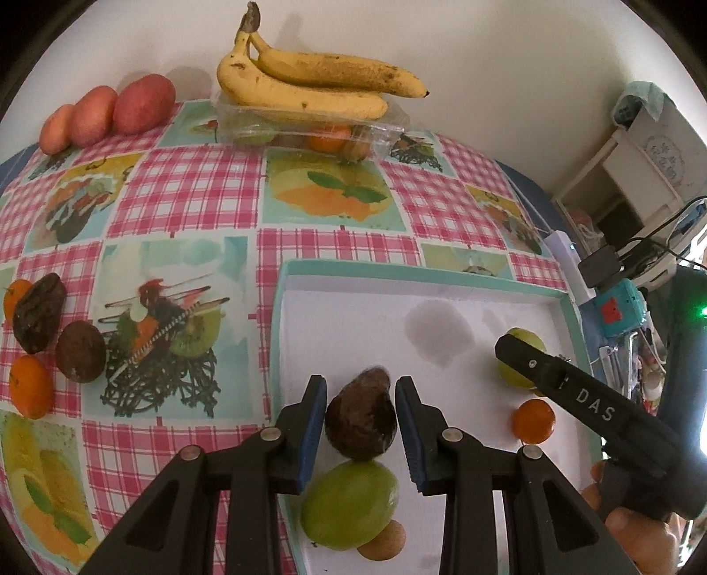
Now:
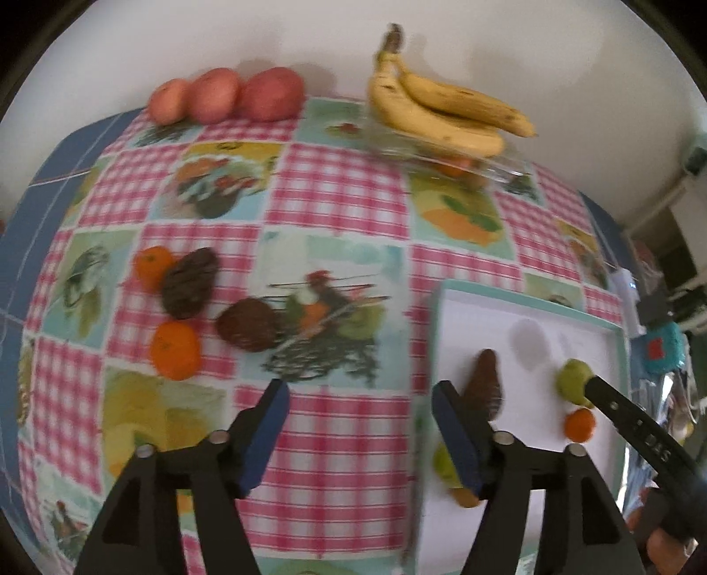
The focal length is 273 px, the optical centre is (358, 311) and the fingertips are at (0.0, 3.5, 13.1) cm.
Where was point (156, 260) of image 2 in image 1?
[15, 293]
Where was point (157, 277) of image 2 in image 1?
[13, 310]
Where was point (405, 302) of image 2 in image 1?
[251, 302]
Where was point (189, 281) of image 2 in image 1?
[33, 310]
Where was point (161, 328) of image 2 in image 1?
[14, 364]
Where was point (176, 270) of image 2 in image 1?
[24, 301]
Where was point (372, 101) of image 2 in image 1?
[220, 82]
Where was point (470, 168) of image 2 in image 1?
[343, 136]
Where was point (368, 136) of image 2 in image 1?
[223, 123]
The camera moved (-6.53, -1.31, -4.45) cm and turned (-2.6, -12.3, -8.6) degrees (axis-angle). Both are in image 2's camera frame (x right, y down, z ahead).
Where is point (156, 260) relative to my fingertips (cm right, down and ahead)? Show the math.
In image 1: (15, 293)
Lens distortion: too large to triangulate
Depth by eye ≈ 15.4 cm
Right of the camera ≈ -14.5 cm
Down from the camera ≈ -3.6 cm
From the fingertips = (right, down, depth) - fingertips = (-14.5, -3.6, 15.4) - (0.0, 3.5, 13.1) = (-14.5, -7.1, 2.3) cm
Between the fingers? no
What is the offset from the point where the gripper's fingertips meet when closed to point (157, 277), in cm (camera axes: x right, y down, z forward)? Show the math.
In image 1: (13, 310)
Lens distortion: too large to triangulate
Depth by eye ≈ 15.4 cm
Right of the camera ≈ -14.3 cm
Down from the camera ≈ -2.4 cm
From the fingertips = (right, down, depth) - fingertips = (-14.3, -2.4, 15.4) - (0.0, 3.5, 13.1) = (-14.3, -5.9, 2.3) cm
Between the fingers? no
